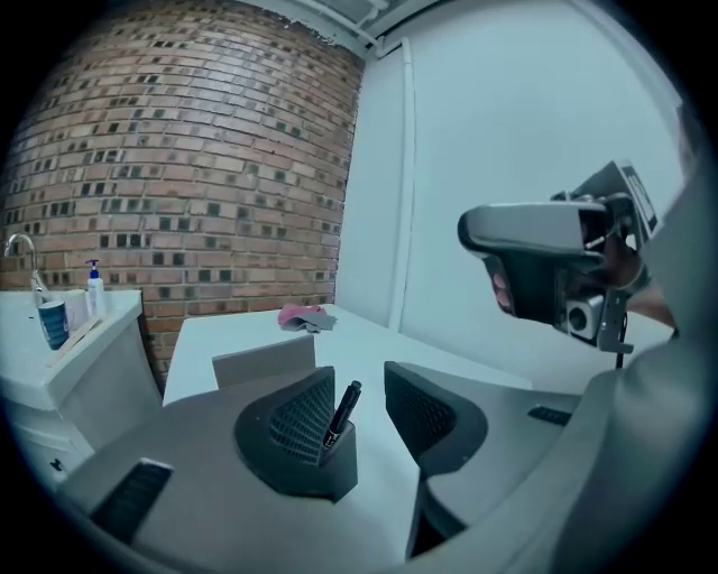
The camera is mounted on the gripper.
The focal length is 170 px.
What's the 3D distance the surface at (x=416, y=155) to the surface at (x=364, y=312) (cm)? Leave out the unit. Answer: 65.6
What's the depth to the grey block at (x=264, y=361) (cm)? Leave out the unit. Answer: 10.4
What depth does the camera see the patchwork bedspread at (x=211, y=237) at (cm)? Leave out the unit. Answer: no patchwork bedspread visible
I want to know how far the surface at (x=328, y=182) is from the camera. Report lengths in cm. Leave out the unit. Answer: 74.0
